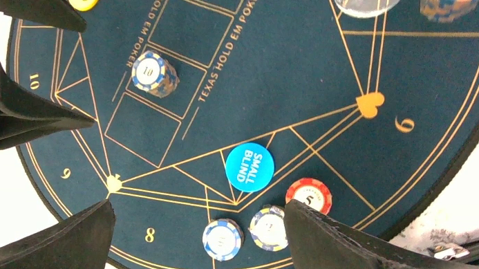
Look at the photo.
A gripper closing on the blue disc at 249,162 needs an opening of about 4.9 cm.
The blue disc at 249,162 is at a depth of 30.5 cm.
